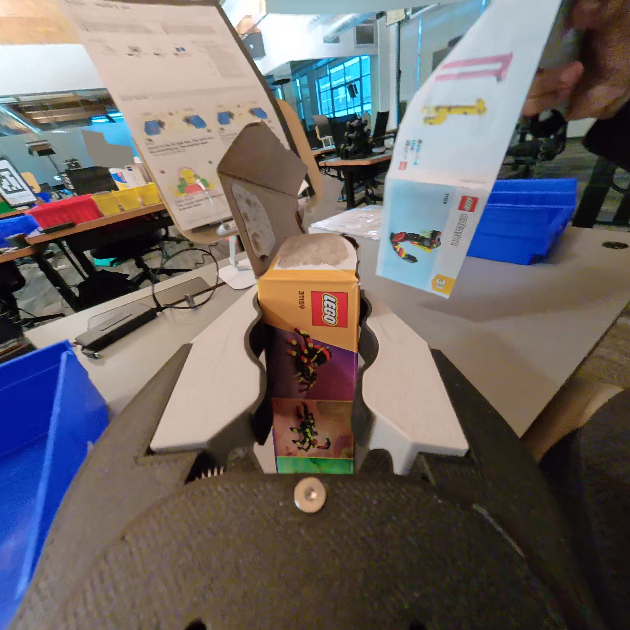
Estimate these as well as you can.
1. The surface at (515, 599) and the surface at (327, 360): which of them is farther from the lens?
surface at (327, 360)
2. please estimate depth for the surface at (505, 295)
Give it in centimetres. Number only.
42.0
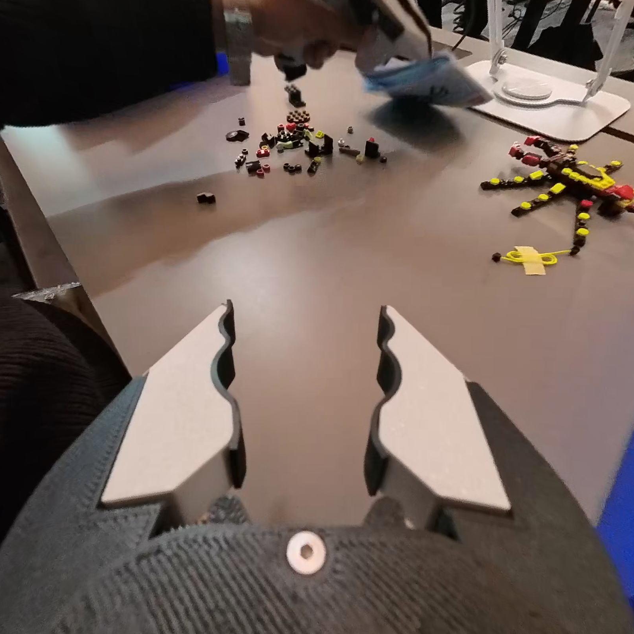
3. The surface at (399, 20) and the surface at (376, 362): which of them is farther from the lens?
surface at (399, 20)
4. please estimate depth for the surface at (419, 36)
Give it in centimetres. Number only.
32.6
